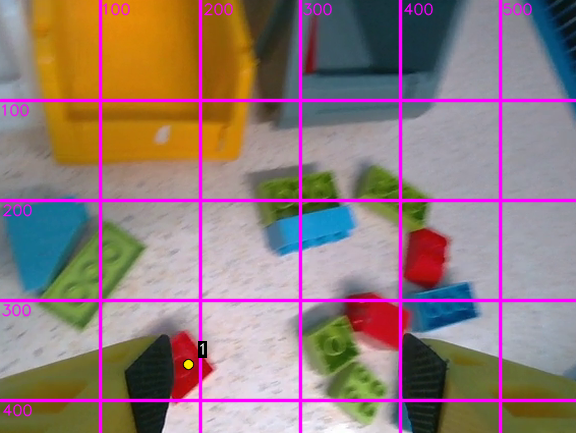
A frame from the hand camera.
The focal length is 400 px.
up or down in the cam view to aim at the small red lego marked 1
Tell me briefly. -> Looks like down.
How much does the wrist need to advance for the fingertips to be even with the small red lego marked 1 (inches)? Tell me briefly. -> 4.2in or so.
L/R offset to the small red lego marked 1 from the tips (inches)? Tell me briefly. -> Close to 2.4in left.
